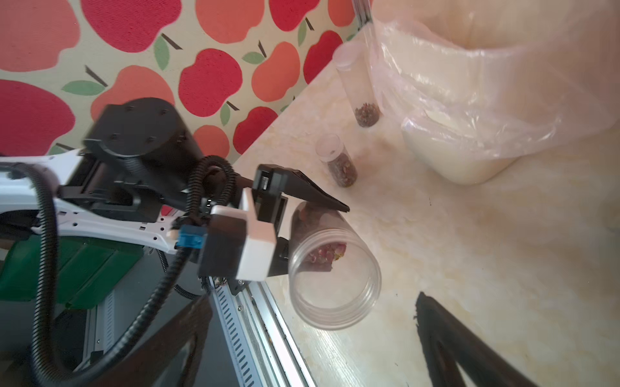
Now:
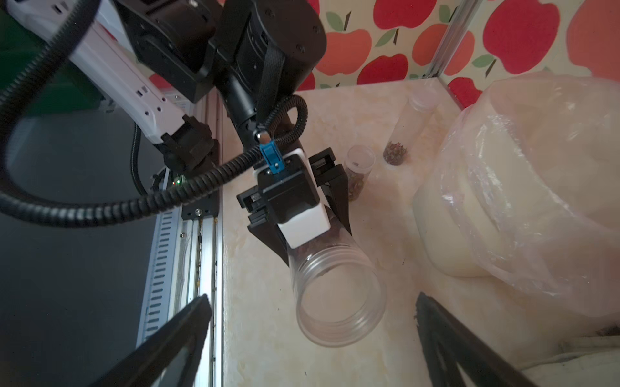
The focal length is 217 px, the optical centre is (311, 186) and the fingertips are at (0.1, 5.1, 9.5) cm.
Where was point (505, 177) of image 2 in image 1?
[428, 70]
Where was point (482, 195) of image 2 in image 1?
[420, 101]
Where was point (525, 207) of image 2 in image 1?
[461, 81]
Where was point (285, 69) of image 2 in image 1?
[162, 158]
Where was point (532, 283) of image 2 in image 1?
[520, 141]
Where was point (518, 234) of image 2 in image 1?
[470, 109]
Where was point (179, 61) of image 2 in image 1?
[119, 206]
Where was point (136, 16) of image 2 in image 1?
[76, 199]
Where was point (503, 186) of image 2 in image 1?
[433, 80]
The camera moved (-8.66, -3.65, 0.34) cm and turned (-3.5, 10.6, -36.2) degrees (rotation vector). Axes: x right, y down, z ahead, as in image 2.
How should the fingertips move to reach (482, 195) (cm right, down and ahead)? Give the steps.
Match in image 1: (420, 101)
Lens distortion: small
Without the rotation = (420, 101) rotated by (3.5, -10.6, 36.2) degrees = (407, 158)
Disparity in x = 407 − 482 = -75 px
Pixels from centre = 407 − 311 = 96 px
Depth = (focal length × move right − pixels from centre × move ahead) ÷ disparity = (217 × (-8.66) − 96 × 0.34) ÷ (-75) = (-1879.22 − 32.64) ÷ (-75) = -1911.86 ÷ (-75) = 25.5 cm
Right of the camera = (x − centre x) × depth ÷ focal length = (482 − 311) × 25.5 ÷ 217 = 20.1 cm
Down from the camera = (y − centre y) × depth ÷ focal length = (195 − 186) × 25.5 ÷ 217 = 1.1 cm
From the fingertips = (right, down, depth) − fingertips = (20.1, 1.1, 25.5) − (0.1, 5.1, 9.5) = (20.0, -4.0, 16.0) cm
Between the fingers? no
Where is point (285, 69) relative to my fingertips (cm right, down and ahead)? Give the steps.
Match in image 1: (162, 158)
Lens distortion: small
Without the rotation = (162, 158) rotated by (3.5, -10.6, 36.2) degrees = (153, 29)
Disparity in x = 153 − 285 = -132 px
Pixels from centre = 153 − 311 = -158 px
Depth = (focal length × move right − pixels from centre × move ahead) ÷ disparity = (217 × (-8.66) − (-158) × 0.34) ÷ (-132) = (-1879.22 − (-53.72)) ÷ (-132) = -1825.5 ÷ (-132) = 13.8 cm
Right of the camera ≈ -1.6 cm
Down from the camera ≈ -6.9 cm
From the fingertips = (right, down, depth) − fingertips = (-1.6, -6.9, 13.8) − (0.1, 5.1, 9.5) = (-1.7, -12.0, 4.3) cm
Between the fingers? no
